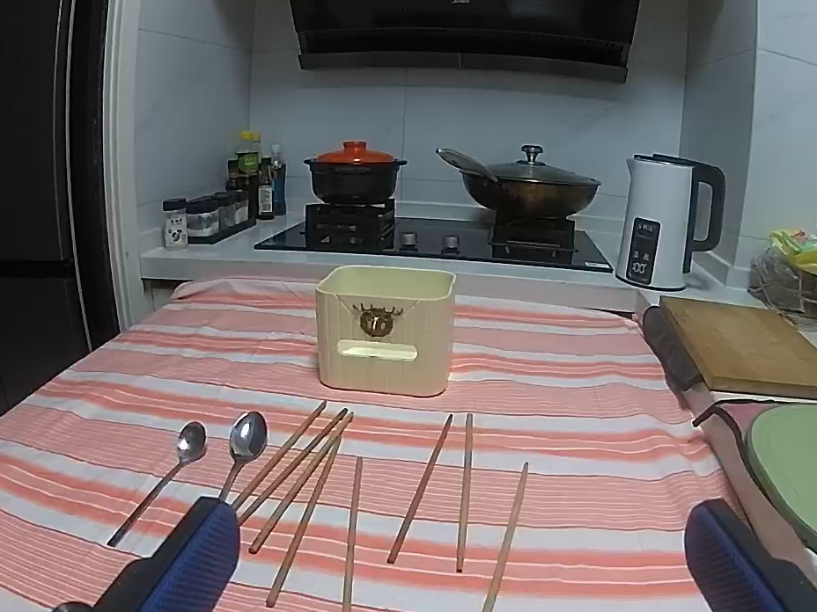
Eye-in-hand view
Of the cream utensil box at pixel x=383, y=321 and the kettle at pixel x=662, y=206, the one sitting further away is the kettle.
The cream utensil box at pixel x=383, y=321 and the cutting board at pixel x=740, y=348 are 45.1 centimetres apart.
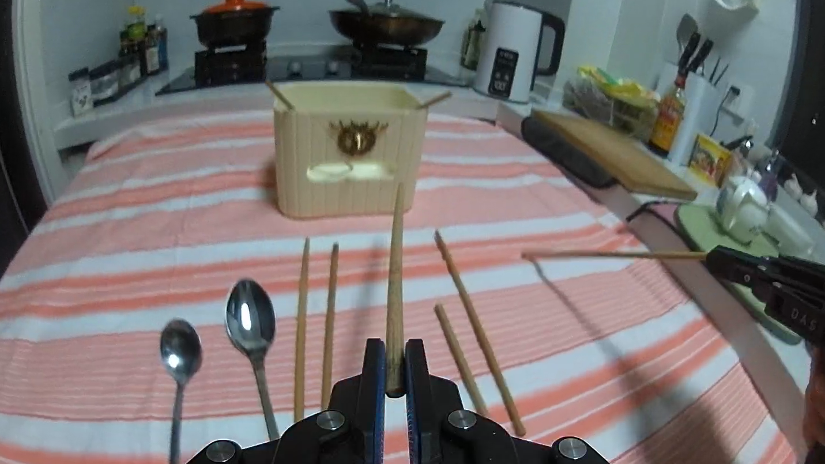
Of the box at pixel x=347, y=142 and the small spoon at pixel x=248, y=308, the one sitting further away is the box.
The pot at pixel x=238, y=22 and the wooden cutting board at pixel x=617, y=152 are 86.8 centimetres apart.
